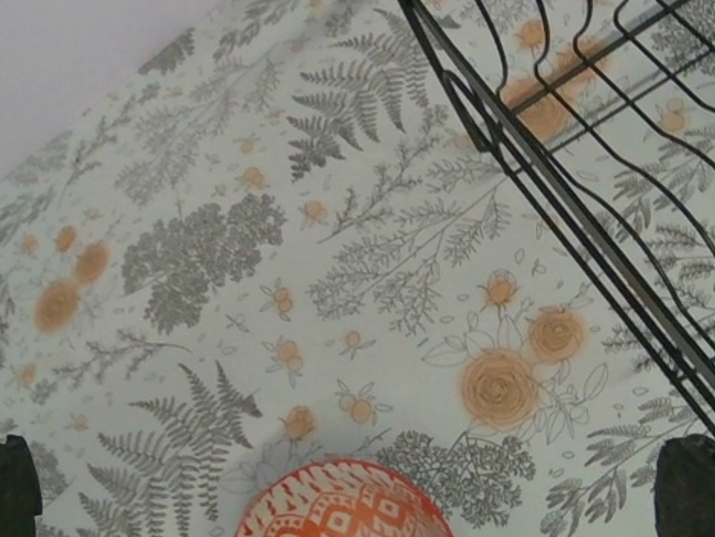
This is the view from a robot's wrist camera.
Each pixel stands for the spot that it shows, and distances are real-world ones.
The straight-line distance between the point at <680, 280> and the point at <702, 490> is 28.9 centimetres.
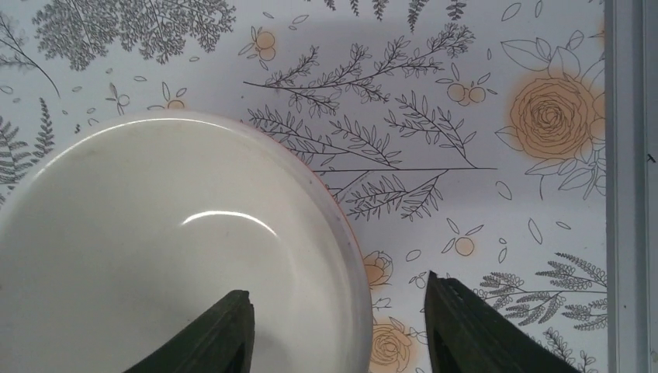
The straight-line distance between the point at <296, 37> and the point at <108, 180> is 11.7 centimetres.
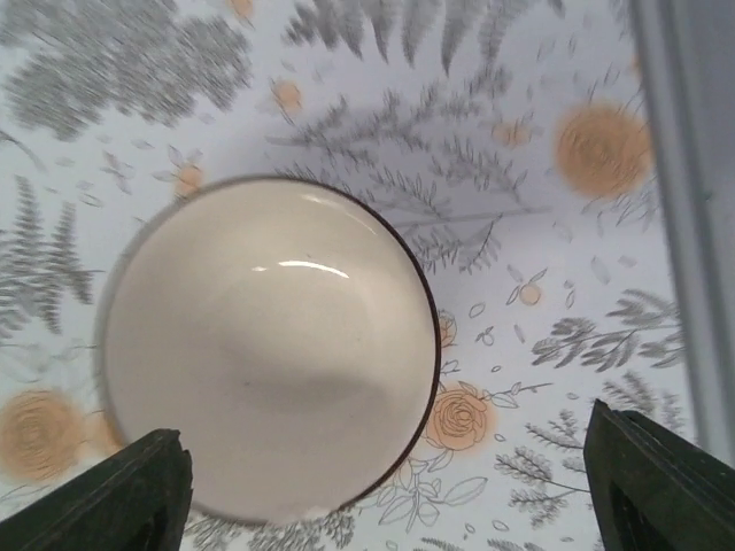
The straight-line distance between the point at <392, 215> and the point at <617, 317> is 11.3 centimetres.
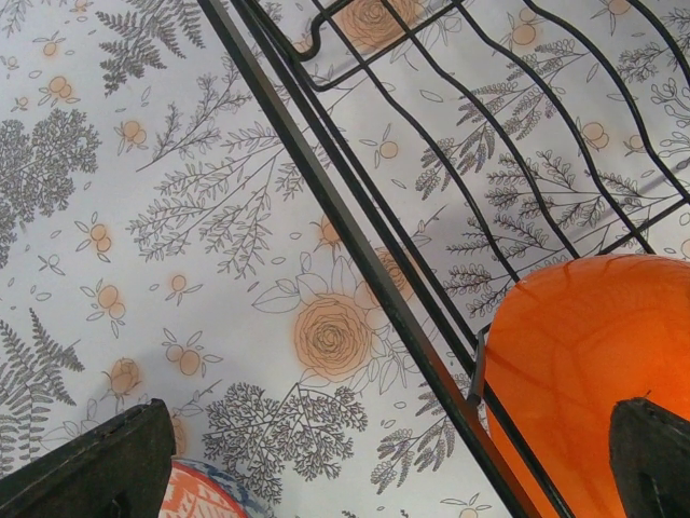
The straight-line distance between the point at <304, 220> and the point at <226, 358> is 8.1 centimetres.
